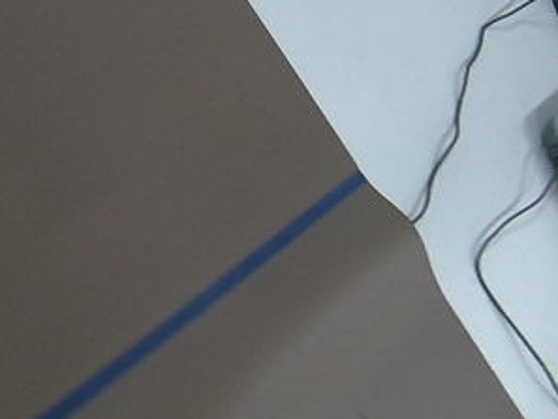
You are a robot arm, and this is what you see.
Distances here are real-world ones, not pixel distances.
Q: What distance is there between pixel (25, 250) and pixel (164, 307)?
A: approximately 0.084 m
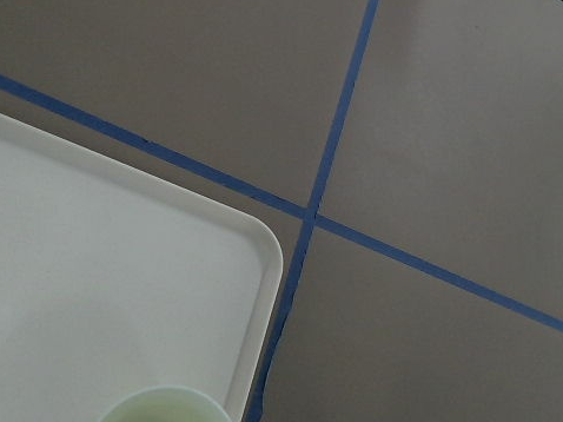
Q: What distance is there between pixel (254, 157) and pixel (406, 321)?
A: approximately 0.176 m
